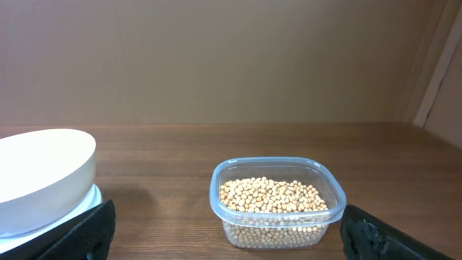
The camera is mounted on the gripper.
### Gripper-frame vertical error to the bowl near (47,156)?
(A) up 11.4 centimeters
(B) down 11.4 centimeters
B

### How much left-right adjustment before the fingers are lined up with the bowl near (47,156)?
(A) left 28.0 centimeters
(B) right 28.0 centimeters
A

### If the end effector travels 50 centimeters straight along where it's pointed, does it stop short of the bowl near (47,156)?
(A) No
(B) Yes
A

